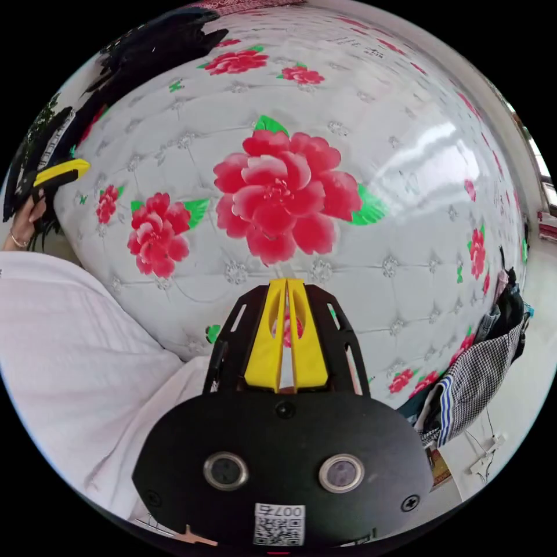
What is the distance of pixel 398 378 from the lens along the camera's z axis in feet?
0.677

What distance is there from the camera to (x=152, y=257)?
182 millimetres

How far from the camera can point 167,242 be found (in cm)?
17.8

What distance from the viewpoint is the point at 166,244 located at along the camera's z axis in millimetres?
178

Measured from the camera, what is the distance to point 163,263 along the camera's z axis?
0.184 m
